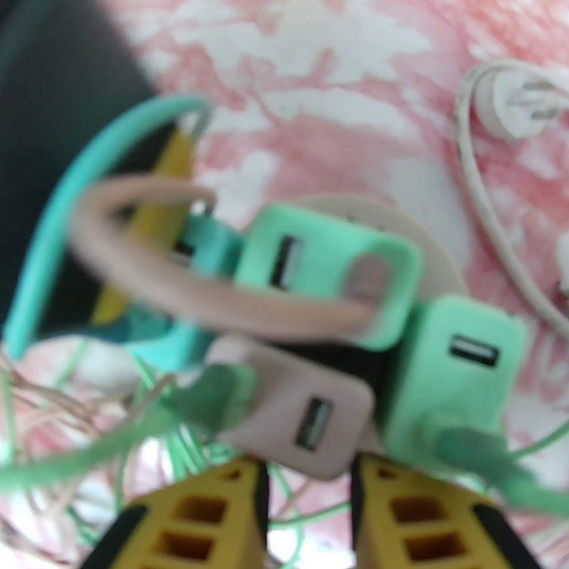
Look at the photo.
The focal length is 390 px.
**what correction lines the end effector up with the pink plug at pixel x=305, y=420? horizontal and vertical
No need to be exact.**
0 inches left; 1 inch up

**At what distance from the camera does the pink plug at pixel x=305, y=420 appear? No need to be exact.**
3 inches

